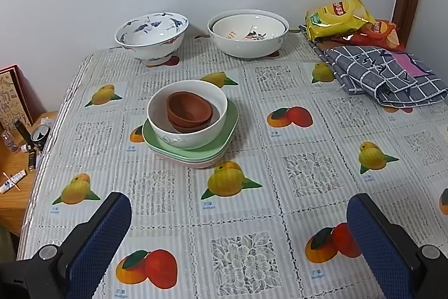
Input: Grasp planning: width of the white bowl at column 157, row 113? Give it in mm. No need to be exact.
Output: 120 mm
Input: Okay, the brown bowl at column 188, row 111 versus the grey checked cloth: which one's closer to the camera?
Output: the brown bowl
